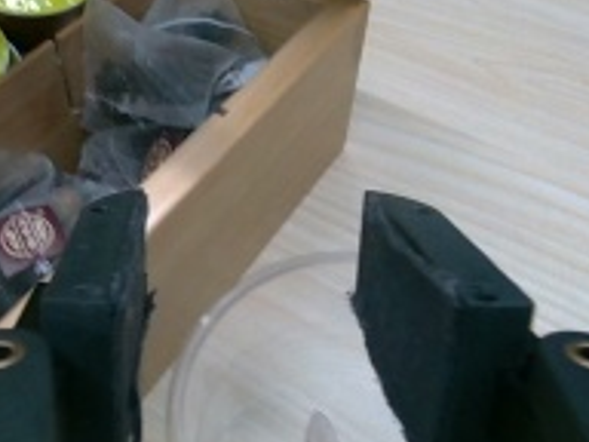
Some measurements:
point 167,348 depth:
21.5 cm
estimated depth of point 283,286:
14.3 cm
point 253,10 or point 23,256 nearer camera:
point 23,256
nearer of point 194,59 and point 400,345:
point 400,345
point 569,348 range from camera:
7.3 cm
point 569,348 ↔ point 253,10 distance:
20.5 cm
